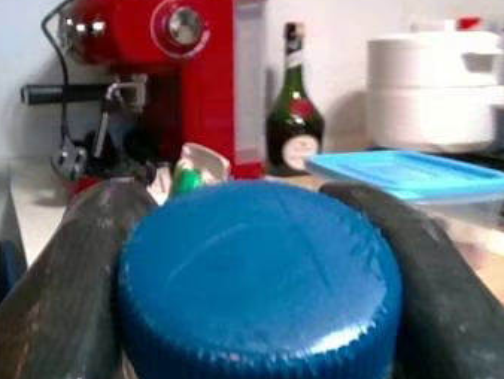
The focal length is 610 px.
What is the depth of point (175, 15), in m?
0.709
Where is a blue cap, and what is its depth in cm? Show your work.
Location: (260, 287)
Endpoints: (120, 316), (398, 316)
Size in the image = 398 - 120 = 278 px
Real size ≈ 2.9 cm
Distance from the camera = focal length · real size / size in the image = 610 · 2.9 / 278 = 6.4 cm
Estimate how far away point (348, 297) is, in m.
0.063
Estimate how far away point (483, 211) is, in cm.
49.4
